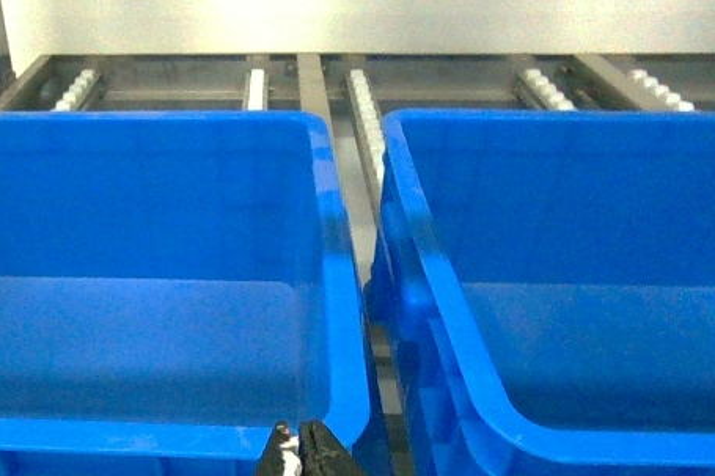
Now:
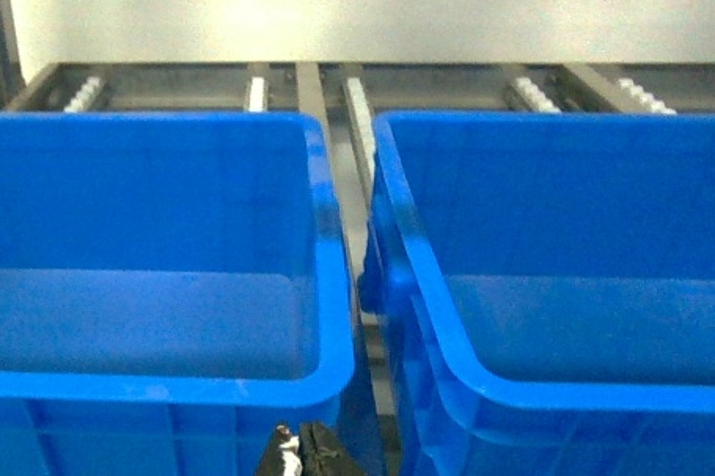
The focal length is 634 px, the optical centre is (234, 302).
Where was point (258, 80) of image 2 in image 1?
[258, 72]
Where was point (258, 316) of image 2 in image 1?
[259, 328]
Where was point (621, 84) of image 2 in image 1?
[635, 75]
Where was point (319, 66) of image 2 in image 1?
[321, 58]
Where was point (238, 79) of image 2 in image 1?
[237, 71]
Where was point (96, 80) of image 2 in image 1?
[90, 73]
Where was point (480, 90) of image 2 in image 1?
[487, 82]
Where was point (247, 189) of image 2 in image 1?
[247, 193]
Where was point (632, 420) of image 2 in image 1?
[687, 473]
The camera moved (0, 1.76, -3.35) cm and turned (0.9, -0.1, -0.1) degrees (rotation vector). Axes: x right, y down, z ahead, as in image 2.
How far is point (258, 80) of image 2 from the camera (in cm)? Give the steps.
Same point in image 1: (258, 72)
Lens distortion: small
With the camera's turn undone = (258, 72) rotated by (-0.9, 0.1, 0.1) degrees = (259, 83)
Shift in y = 83 - 80 = 3 px, too small to triangulate
Depth by eye ≈ 107.4 cm
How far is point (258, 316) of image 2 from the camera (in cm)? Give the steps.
Same point in image 1: (259, 328)
Lens distortion: small
With the camera's turn undone = (259, 328) rotated by (-0.9, 0.1, 0.1) degrees = (260, 338)
Shift in y = 338 - 316 = 22 px
Pixels from centre = 338 - 302 = 36 px
Depth = (focal length · move down - pixels from centre · move ahead) / shift = (634 · 1.76 - 36 · (-3.35)) / 22 = (1115.84 - (-120.6)) / 22 = 1236.44 / 22 = 56.2 cm
